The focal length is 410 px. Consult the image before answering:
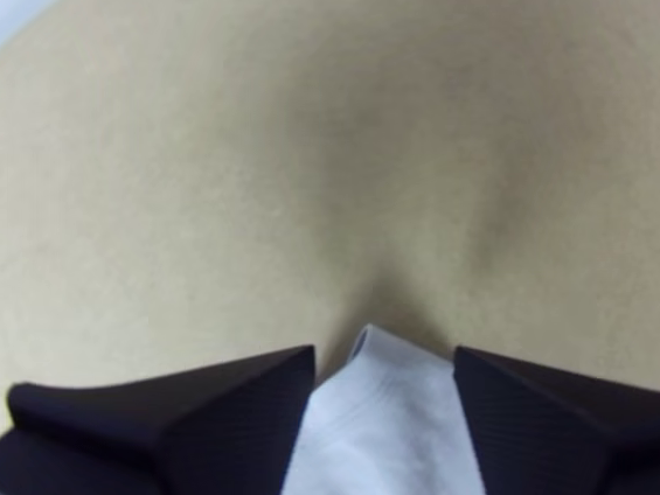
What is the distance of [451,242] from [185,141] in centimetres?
10.9

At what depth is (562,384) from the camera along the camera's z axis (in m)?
0.058

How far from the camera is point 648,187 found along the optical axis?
13.5cm

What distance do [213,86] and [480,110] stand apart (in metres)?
0.106

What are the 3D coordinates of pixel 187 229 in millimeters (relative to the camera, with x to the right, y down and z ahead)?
(-54, -7, 146)

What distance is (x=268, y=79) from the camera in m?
0.148

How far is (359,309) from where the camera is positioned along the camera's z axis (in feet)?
0.459

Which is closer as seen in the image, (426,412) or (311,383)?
(311,383)

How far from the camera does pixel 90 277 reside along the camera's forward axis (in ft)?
0.485

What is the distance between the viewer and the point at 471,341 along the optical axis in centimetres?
13.7

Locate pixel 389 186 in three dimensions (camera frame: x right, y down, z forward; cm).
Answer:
(2.1, -2.2, 14.2)

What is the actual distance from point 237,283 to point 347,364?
1.91 inches

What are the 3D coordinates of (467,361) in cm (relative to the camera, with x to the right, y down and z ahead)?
(3.4, 2.9, 9.6)

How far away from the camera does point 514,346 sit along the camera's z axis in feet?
0.444

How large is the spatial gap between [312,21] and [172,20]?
6.6 cm

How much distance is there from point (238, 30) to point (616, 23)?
0.595 feet

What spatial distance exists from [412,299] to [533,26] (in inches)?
5.19

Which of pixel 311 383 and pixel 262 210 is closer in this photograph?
pixel 311 383

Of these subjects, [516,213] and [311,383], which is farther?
[516,213]

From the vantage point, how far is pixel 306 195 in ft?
0.470

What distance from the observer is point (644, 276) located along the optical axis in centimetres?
13.3
